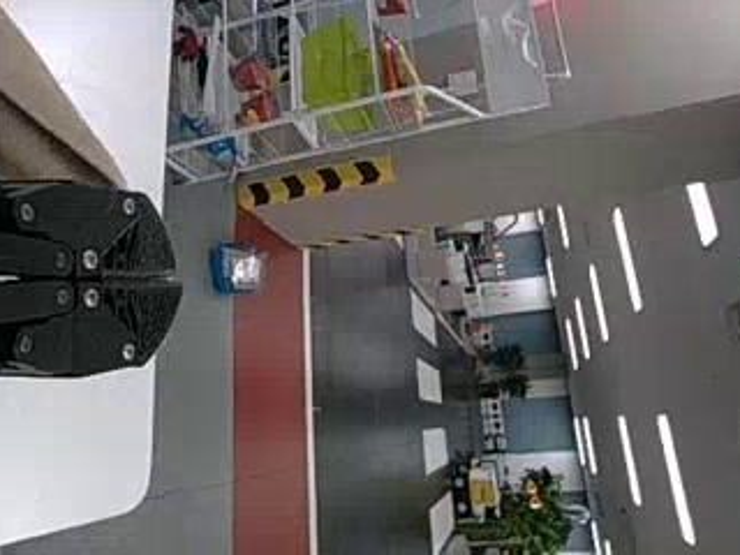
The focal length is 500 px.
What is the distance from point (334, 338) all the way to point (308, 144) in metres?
1.723

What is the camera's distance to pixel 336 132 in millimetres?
1852

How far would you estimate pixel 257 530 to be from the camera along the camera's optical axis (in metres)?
2.284

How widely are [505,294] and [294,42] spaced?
11.981m

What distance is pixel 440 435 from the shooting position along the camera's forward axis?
7819 millimetres

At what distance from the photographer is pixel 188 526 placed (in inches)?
71.33

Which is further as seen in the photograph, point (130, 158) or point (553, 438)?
point (553, 438)

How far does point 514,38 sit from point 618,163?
3.076ft

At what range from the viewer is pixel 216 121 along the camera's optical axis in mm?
2112

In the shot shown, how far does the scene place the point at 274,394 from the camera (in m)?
2.621

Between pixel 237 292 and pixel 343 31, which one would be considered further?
pixel 237 292

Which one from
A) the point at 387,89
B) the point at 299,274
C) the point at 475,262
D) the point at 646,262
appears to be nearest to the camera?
the point at 387,89

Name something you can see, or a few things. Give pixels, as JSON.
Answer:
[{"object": "towel", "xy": [24, 98]}]

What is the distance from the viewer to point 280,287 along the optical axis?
2.888m

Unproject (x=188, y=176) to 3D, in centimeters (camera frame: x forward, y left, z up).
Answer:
(199.0, 73.4, 40.7)

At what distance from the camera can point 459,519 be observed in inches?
322.98

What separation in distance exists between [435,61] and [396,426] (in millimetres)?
3769

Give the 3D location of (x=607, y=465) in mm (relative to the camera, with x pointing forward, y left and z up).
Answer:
(9581, -4434, -3536)
